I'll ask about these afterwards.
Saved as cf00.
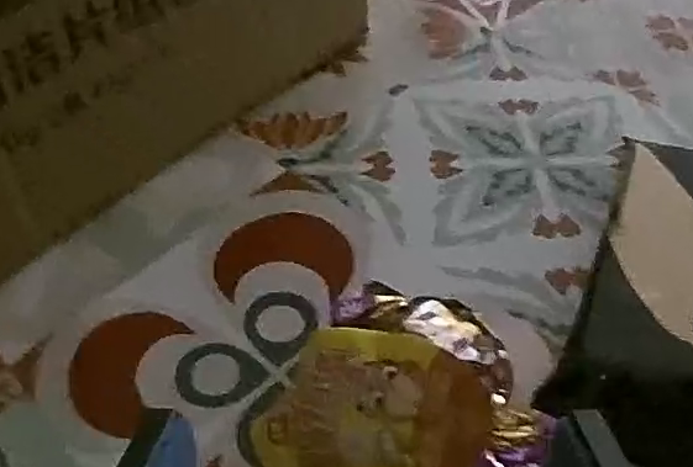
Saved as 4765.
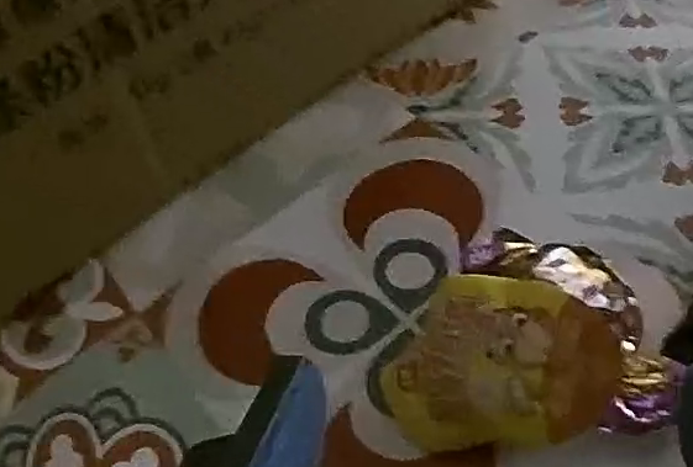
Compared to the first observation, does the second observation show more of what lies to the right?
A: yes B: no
B
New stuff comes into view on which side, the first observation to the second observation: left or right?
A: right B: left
B
